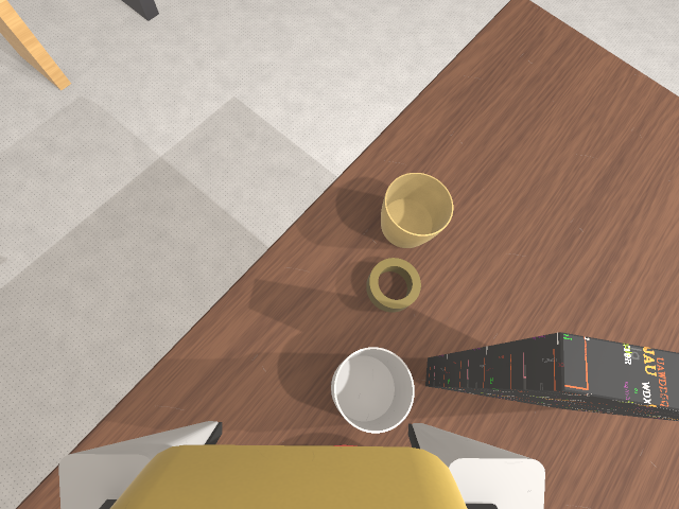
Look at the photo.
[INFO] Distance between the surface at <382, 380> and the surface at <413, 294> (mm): 81
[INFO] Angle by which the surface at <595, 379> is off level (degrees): 0
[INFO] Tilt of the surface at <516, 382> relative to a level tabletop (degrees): 90
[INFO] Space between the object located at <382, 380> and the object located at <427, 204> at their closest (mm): 102
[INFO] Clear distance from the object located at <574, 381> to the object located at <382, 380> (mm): 26
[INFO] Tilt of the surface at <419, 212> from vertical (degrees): 89
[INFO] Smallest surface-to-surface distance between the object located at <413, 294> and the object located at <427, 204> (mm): 15
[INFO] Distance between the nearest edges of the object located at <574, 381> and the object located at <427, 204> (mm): 100
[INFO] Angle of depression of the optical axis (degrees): 71
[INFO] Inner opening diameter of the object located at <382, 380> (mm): 58
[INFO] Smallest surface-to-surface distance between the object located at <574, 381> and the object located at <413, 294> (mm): 48
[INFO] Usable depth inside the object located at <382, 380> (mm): 53
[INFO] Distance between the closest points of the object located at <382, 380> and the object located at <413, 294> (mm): 42
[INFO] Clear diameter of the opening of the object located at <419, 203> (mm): 60
